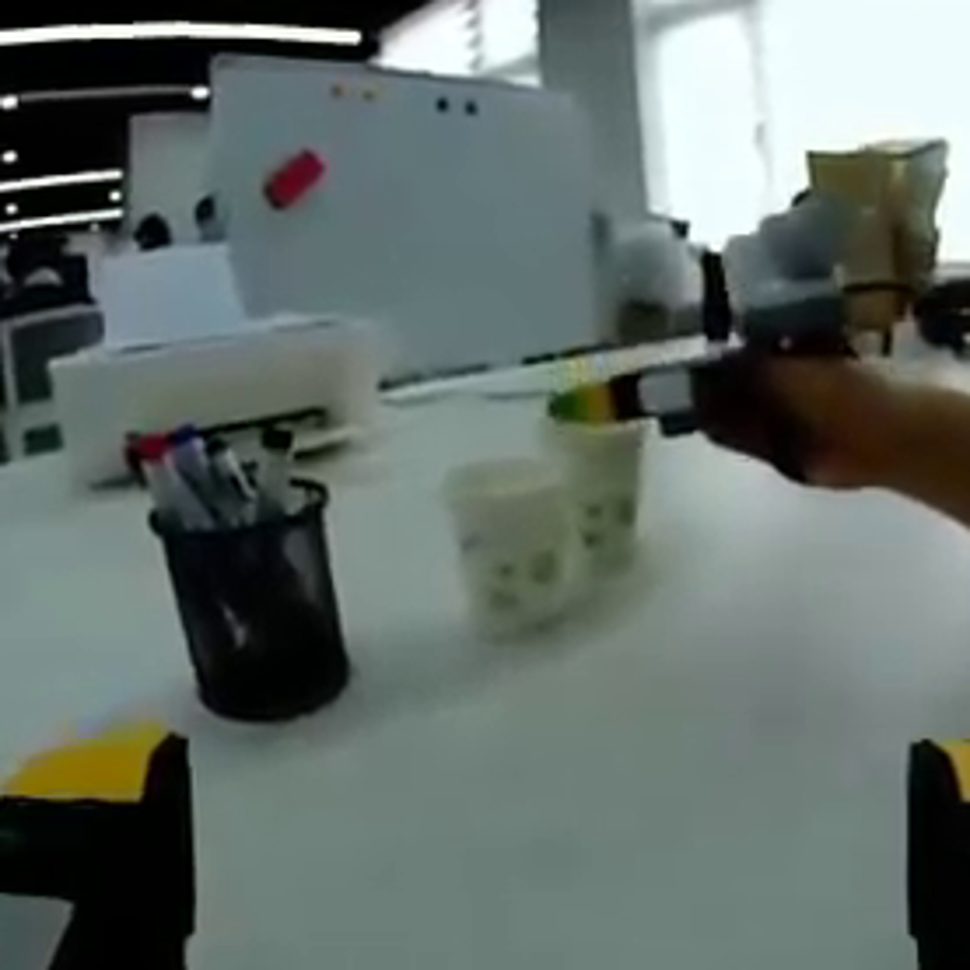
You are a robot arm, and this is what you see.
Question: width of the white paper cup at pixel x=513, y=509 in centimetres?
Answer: 5.8

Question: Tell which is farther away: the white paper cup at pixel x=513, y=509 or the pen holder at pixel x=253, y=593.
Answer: white paper cup

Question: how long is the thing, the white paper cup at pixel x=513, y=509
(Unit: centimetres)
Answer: 9.8

